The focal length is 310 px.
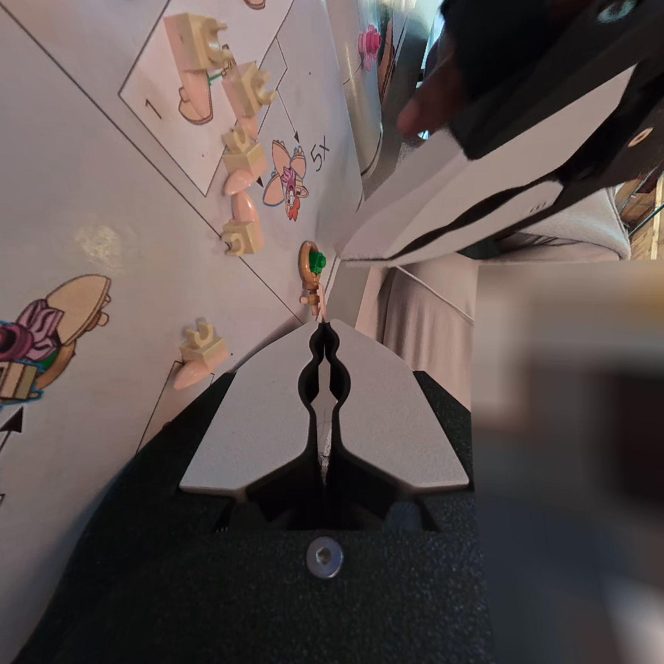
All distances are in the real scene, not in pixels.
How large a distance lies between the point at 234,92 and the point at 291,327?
0.08 m

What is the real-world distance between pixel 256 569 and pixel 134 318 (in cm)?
5.4

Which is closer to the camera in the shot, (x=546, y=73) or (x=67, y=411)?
(x=67, y=411)

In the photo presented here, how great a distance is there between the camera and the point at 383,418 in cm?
7.9

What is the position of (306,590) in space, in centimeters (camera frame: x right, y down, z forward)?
(-0.4, 3.9, 4.4)

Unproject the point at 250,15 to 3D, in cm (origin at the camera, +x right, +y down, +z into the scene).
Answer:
(-2.1, -8.3, 8.3)

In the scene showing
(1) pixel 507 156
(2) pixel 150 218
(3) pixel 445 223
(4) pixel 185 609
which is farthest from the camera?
(3) pixel 445 223

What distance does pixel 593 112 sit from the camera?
9.0cm

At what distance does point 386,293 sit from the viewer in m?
0.36

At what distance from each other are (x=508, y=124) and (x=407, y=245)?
0.174 feet

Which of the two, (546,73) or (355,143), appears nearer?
(546,73)

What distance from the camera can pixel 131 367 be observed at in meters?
0.07

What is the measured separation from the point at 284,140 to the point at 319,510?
16.7cm

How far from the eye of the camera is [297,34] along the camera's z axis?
10.4 cm

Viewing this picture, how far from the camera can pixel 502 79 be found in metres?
0.10

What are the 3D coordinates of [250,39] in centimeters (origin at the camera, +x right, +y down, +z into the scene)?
(-2.2, -7.8, 8.5)

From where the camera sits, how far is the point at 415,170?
0.10m

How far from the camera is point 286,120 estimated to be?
0.350 feet

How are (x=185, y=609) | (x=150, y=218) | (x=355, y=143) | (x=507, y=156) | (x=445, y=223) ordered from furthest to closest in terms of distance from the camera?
(x=355, y=143) > (x=445, y=223) > (x=507, y=156) > (x=150, y=218) > (x=185, y=609)

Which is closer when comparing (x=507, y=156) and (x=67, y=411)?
(x=67, y=411)

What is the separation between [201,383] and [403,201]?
0.09 meters

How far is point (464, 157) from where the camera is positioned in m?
0.09

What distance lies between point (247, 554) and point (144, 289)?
5.6 cm
